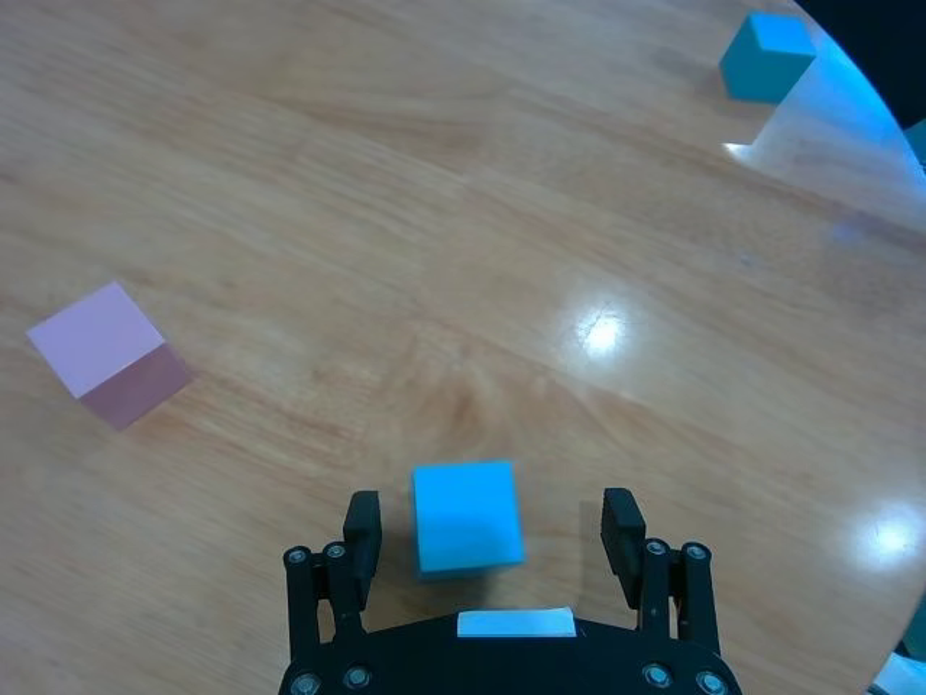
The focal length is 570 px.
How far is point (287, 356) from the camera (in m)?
0.213
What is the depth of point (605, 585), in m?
0.191
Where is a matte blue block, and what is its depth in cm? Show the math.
Position in the image: (770, 54)
Endpoints: (733, 39), (799, 78)
Size in pixels = sqrt((799 - 733)^2 + (78 - 39)^2) = 77 px
Actual size ≈ 4.0 cm
Depth = focal length * actual size / size in pixels = 570 * 4.0 / 77 = 29.6 cm
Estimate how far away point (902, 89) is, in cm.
89.9
